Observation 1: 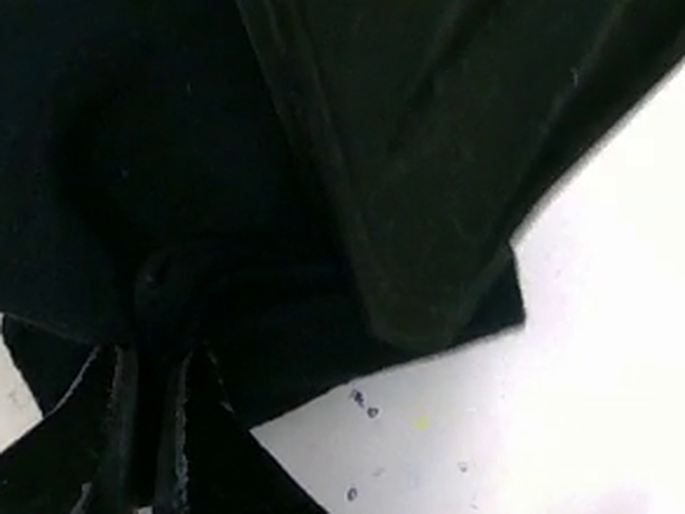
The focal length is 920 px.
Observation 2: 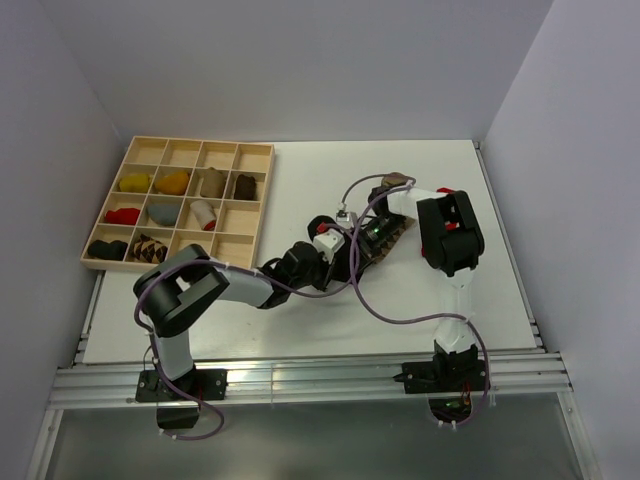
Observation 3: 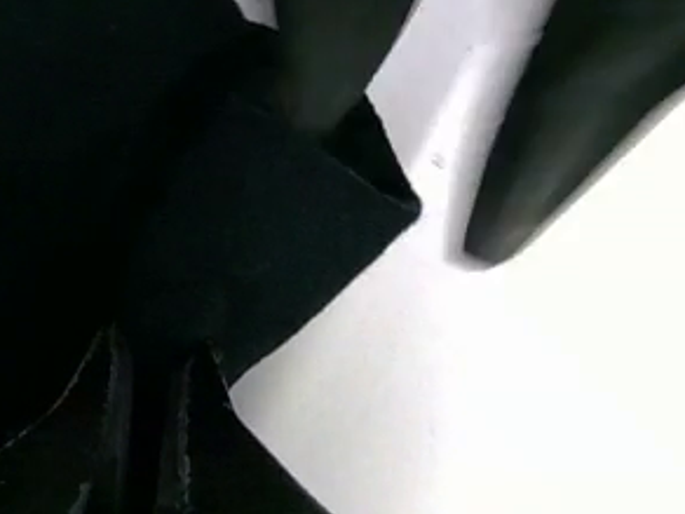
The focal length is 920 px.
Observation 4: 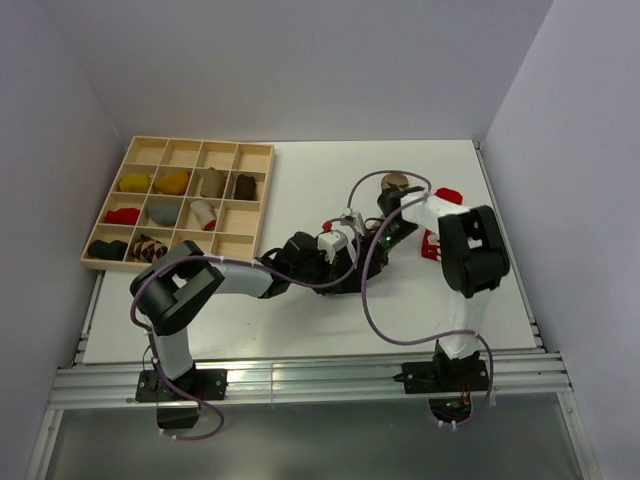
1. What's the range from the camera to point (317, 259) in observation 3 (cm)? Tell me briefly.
Estimated at 15.2 centimetres.
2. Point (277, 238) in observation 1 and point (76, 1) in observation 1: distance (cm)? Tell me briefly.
Just about 5.5 centimetres.
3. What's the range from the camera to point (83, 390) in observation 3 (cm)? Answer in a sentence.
It's about 11.1 centimetres away.
